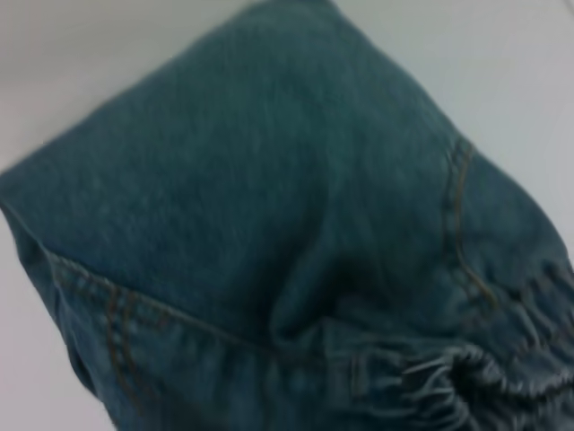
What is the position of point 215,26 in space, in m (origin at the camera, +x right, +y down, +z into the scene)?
(-0.041, -0.102, 0.292)

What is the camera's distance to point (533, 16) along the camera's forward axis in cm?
34.6

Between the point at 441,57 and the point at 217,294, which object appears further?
the point at 441,57

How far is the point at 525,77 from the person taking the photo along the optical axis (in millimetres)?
329

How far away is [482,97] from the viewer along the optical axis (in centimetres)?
31.8

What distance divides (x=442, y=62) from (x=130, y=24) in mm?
175

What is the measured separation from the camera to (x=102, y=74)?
0.27 metres

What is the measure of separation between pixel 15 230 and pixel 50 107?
2.46 inches

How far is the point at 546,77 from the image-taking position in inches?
13.11

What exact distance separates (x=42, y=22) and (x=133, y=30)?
4.4 centimetres

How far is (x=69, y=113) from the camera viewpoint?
0.867 ft

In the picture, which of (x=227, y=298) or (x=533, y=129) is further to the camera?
(x=533, y=129)

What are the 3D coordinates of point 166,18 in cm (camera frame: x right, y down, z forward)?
(-6.7, -10.5, 29.0)

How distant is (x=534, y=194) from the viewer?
305mm

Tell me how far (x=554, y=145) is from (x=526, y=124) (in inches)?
0.81

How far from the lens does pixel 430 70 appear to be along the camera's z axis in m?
0.32

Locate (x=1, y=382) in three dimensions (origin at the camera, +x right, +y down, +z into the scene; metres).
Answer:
(-0.120, 0.068, 0.226)

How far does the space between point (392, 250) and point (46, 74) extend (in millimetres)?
191

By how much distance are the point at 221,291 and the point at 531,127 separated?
0.20 metres

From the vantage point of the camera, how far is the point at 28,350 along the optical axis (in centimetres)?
23.2
